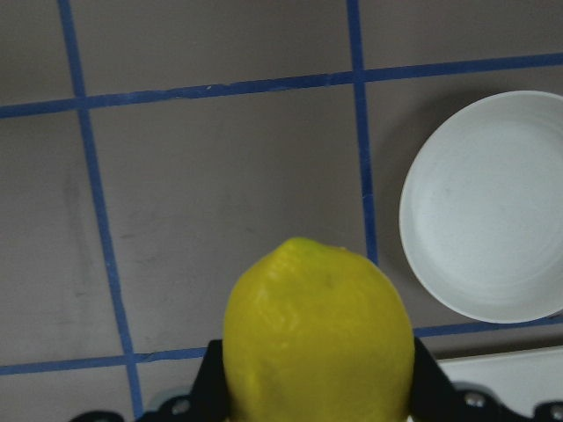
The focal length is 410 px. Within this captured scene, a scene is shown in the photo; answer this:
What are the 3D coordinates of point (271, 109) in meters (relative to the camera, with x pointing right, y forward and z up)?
(-0.010, 0.350, 0.088)

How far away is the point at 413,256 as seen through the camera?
35.4 centimetres

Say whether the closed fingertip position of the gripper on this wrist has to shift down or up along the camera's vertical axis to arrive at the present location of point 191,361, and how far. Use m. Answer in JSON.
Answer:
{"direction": "down", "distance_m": 0.087}

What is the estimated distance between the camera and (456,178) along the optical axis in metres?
0.357

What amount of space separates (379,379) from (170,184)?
27.4 cm

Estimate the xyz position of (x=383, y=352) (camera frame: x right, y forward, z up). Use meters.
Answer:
(0.033, 0.133, -0.046)

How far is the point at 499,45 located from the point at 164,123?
29.1 cm

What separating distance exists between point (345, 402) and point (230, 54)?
292mm

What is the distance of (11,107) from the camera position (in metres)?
0.346

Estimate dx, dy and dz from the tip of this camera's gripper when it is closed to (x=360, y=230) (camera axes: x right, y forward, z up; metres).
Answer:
(0.058, 0.211, 0.041)

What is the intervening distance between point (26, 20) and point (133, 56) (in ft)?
0.296

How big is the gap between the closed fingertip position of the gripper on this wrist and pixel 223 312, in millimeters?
237

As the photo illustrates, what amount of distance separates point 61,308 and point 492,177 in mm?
411

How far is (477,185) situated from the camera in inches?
14.15

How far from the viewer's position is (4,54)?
13.29 inches

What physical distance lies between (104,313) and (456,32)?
400 millimetres

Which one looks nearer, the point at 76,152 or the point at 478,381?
the point at 76,152

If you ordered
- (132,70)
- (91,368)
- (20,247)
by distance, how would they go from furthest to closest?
(91,368) > (20,247) > (132,70)

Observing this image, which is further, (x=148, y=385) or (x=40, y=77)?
(x=148, y=385)

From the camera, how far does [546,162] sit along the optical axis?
35.6cm

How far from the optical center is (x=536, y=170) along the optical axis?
1.174 feet

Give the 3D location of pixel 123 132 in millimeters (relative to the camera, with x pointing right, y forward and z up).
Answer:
(-137, 351, 69)

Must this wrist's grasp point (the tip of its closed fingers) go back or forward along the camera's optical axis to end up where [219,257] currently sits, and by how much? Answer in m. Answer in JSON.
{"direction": "forward", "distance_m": 0.214}

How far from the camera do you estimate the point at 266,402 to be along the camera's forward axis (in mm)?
132

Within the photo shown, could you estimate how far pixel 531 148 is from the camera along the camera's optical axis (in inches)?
13.92

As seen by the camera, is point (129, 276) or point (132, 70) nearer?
point (132, 70)

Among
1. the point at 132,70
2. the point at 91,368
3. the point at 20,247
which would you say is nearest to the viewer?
the point at 132,70
